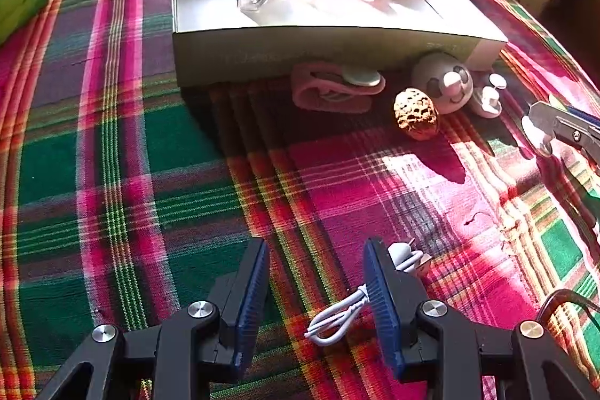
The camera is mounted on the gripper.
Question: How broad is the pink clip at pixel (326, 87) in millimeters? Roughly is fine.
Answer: ~25 mm

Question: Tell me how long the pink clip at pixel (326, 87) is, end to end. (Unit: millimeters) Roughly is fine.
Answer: ~47 mm

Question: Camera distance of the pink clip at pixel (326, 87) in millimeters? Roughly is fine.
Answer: ~164 mm

